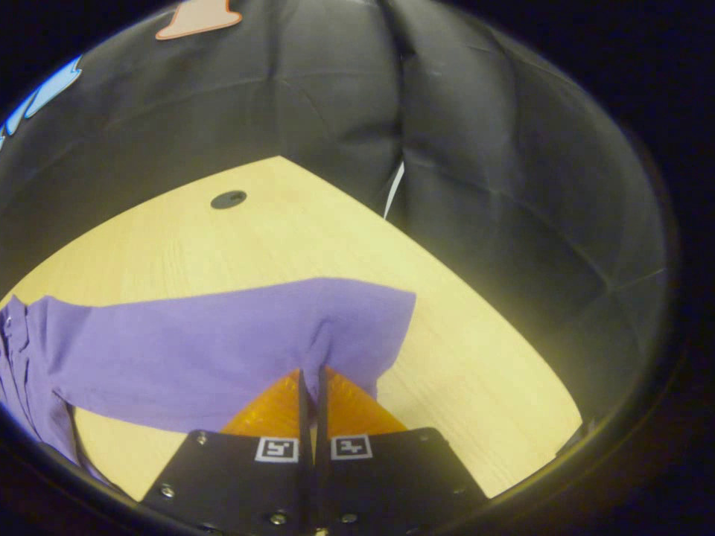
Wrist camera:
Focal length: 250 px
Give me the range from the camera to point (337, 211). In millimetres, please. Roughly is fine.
296 mm
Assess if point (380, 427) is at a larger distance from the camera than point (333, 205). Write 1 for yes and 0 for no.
0
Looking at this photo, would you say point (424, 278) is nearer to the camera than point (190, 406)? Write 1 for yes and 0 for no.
0
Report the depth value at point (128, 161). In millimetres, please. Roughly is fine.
220 mm
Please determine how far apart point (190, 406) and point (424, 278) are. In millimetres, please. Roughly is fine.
236 mm
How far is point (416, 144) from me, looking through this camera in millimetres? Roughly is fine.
438 mm
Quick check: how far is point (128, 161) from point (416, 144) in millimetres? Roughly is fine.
566 mm
